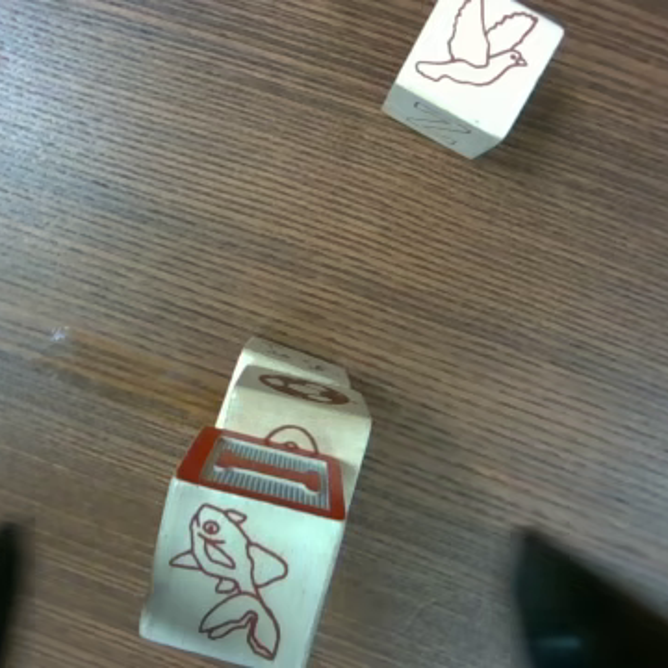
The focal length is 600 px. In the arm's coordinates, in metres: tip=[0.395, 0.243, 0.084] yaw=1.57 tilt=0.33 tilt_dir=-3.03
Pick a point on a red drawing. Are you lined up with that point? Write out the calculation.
Red drawing: at (225, 553)
Going straight down, the gripper lands at: (267, 537)
Gap right in the picture ≈ -0.007 m
Gap up in the picture ≈ -0.004 m
Picture right, in the arm's axes = (cos(yaw), sin(yaw)) = (cos(1.57), sin(1.57)) = (0.001, 1.000)
Picture up, in the arm's axes = (-sin(yaw), cos(yaw)) = (-1.000, 0.001)
Move = gap right × picture right + gap up × picture up = -0.007 × (0.001, 1.000) + (-0.004) × (-1.000, 0.001) = (0.004, -0.007) m
New position = tip + move = (0.395, 0.243) + (0.004, -0.007) = (0.399, 0.236) m
Length of the move = √(0.004² + (-0.007)²) = 0.008 m
Lined up (within 0.02 m)? 0.008 < 0.02, so yes
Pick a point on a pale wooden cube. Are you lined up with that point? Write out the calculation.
Pale wooden cube: at (485, 47)
Going straight down, the gripper lands at: (267, 537)
Gap right in the picture ≈ 0.050 m
Gap up in the picture ≈ 0.098 m
Picture right, in the arm's axes = (cos(yaw), sin(yaw)) = (cos(1.57), sin(1.57)) = (0.001, 1.000)
Picture up, in the arm's axes = (-sin(yaw), cos(yaw)) = (-1.000, 0.001)
Move = gap right × picture right + gap up × picture up = 0.050 × (0.001, 1.000) + 0.098 × (-1.000, 0.001) = (-0.098, 0.050) m
New position = tip + move = (0.395, 0.243) + (-0.098, 0.050) = (0.297, 0.293) m
Length of the move = √((-0.098)² + 0.050²) = 0.110 m
Lined up (within 0.02 m)? 0.110 ≥ 0.02, so no
